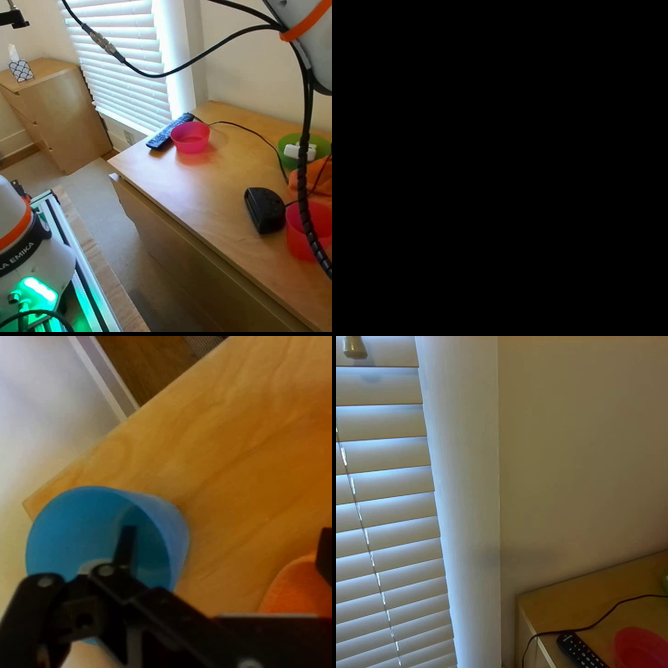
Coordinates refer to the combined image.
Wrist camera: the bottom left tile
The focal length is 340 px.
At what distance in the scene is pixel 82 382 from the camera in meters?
0.755

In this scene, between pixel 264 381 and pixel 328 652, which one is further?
pixel 264 381

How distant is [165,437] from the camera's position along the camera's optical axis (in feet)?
0.750

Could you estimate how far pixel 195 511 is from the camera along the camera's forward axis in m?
0.227

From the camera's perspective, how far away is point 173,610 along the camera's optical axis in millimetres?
88

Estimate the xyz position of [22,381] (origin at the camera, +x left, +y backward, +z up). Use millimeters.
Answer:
(218, -514, 183)

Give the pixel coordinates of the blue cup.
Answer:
(77, 530)

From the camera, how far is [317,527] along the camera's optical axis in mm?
207

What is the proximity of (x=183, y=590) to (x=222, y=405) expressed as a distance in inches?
4.97

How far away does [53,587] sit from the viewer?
10.4 cm

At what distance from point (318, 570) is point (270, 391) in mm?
112

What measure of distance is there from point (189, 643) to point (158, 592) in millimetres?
23

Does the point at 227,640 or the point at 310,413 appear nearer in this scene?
the point at 227,640

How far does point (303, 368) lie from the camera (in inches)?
7.97

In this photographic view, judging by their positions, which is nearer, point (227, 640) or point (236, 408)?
point (227, 640)

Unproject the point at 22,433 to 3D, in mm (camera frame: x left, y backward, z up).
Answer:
(186, -439, 90)

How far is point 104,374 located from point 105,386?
2.76 inches

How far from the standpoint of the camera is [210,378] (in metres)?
0.218
